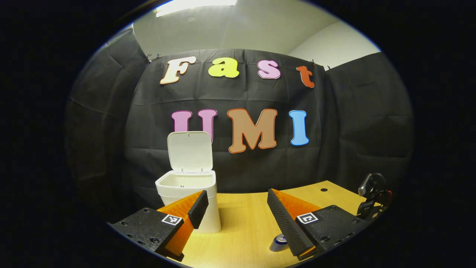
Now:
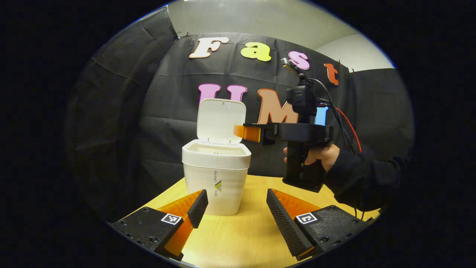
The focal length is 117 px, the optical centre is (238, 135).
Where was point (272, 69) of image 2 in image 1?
[241, 84]
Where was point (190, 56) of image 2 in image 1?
[161, 81]
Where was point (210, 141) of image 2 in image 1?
[184, 171]
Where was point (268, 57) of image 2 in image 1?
[236, 72]
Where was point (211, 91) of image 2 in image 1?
[184, 118]
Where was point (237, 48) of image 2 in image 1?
[205, 67]
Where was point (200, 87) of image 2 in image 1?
[173, 115]
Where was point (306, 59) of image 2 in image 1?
[276, 67]
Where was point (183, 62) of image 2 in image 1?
[155, 89]
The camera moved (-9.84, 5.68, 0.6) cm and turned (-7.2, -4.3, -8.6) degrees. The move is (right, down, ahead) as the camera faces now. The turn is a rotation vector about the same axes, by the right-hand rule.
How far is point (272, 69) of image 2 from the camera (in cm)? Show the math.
Same point in image 1: (241, 84)
Lens distortion: too large to triangulate
Depth by eye ≈ 66.3 cm
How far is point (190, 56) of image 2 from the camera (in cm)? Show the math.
Same point in image 1: (161, 81)
Lens distortion: too large to triangulate
Depth by eye ≈ 63.8 cm
